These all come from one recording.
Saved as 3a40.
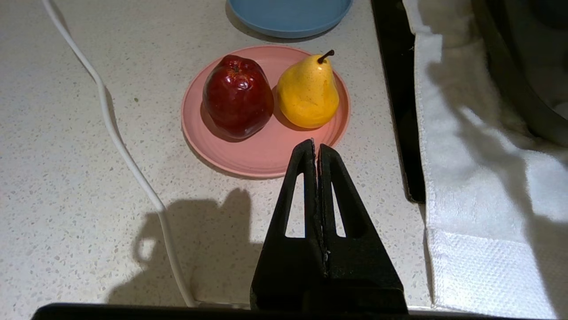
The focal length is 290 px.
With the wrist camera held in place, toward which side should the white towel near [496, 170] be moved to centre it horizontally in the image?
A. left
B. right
A
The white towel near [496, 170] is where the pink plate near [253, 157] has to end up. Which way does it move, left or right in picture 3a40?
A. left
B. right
B
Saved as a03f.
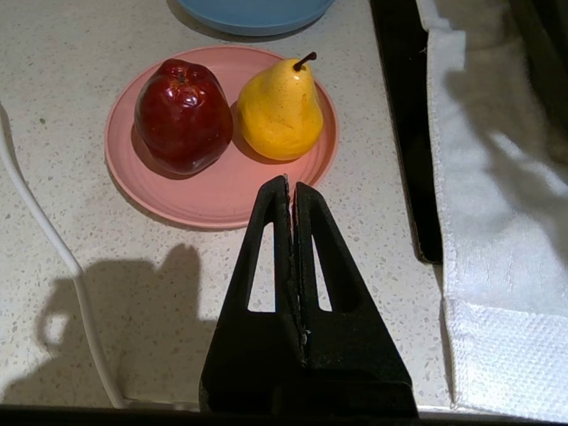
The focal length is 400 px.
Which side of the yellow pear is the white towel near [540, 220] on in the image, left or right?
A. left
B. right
B
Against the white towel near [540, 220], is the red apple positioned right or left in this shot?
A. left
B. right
A
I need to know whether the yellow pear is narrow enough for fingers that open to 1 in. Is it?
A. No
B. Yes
A
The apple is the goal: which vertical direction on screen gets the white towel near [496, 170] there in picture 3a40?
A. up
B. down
A
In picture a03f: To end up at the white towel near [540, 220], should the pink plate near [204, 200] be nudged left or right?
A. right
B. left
A
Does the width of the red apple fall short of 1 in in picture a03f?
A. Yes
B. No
B
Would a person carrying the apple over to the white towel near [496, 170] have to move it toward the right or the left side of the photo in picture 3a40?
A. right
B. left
A
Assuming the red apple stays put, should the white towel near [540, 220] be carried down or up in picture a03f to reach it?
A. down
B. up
B
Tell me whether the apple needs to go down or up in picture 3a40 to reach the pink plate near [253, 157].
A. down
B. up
A
